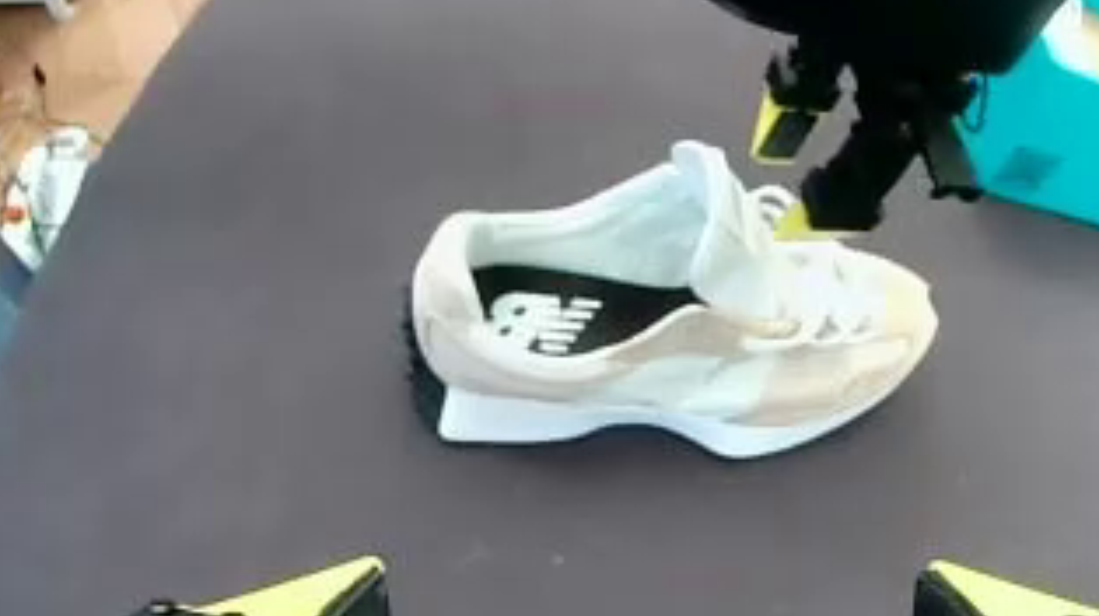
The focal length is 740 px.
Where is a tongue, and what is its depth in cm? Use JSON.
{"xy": [733, 285], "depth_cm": 33.0}
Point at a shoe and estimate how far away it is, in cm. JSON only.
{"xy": [631, 306], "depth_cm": 38.6}
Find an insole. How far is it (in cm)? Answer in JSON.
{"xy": [554, 313], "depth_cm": 37.5}
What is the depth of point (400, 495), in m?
0.355
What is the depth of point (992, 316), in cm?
47.7
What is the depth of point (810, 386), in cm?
36.6
